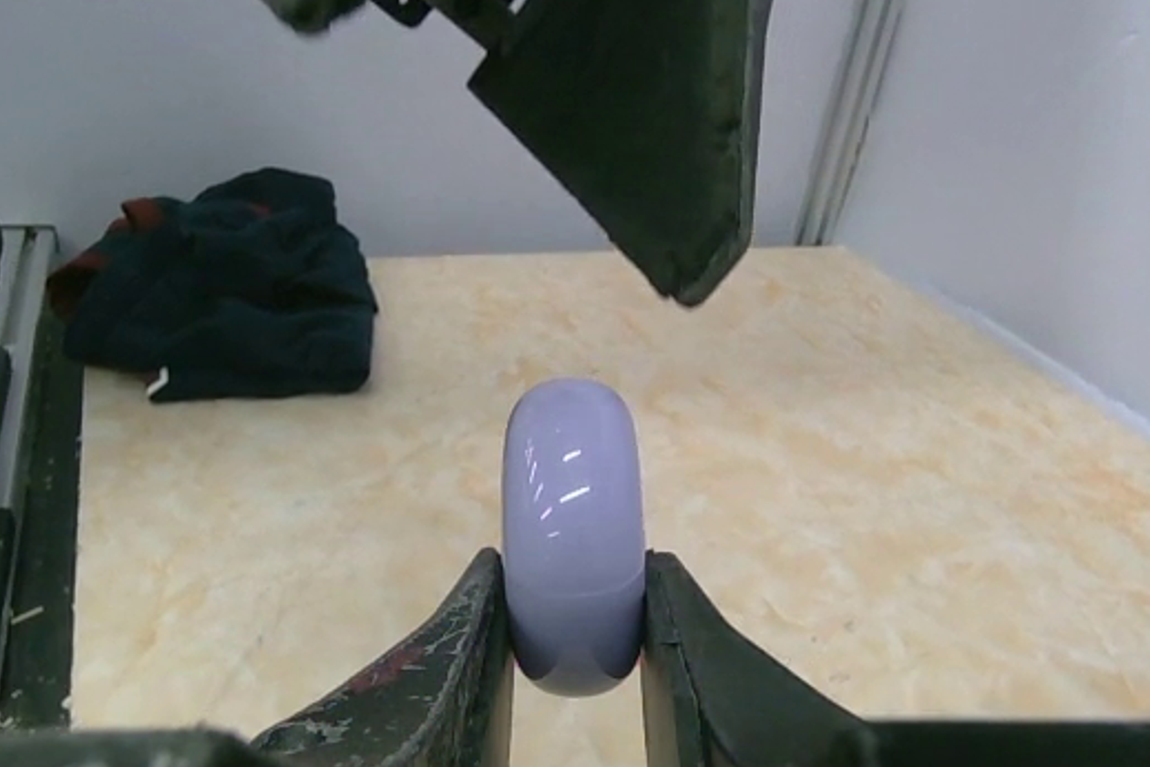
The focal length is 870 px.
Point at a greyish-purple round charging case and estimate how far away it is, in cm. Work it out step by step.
Position in the image: (572, 513)
Opposite edges: (573, 377), (573, 697)
Apparent span = 697 - 377 = 320 px
Actual span ≈ 4.8 cm
Depth = focal length * actual span / apparent span = 870 * 4.8 / 320 = 13.1 cm
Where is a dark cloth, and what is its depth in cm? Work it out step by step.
Position in the image: (224, 278)
Opposite edges: (79, 291), (369, 279)
Apparent span = sqrt((369 - 79)^2 + (291 - 279)^2) = 290 px
Actual span ≈ 18.3 cm
Depth = focal length * actual span / apparent span = 870 * 18.3 / 290 = 54.9 cm
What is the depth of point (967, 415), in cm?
64.2
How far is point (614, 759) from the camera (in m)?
0.35
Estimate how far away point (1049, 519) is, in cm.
54.0
